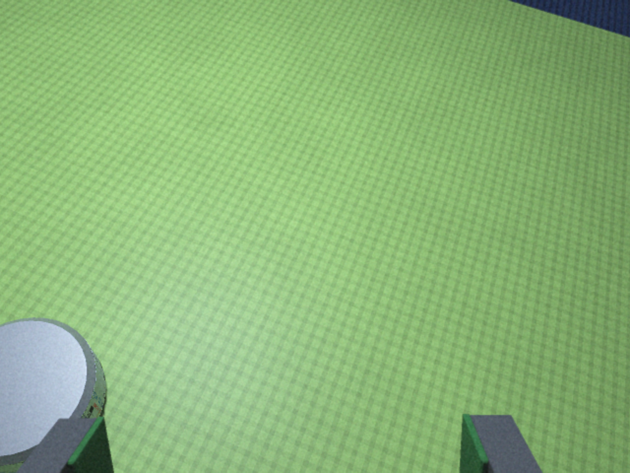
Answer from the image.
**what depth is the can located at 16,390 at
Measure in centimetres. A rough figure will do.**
29 cm

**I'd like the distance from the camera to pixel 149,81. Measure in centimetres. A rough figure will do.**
48 cm

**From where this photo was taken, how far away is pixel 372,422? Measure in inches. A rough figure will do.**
13 in

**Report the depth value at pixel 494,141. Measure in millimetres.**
490 mm

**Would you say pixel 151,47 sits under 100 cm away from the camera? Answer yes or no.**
yes

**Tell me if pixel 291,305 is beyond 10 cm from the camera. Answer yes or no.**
yes

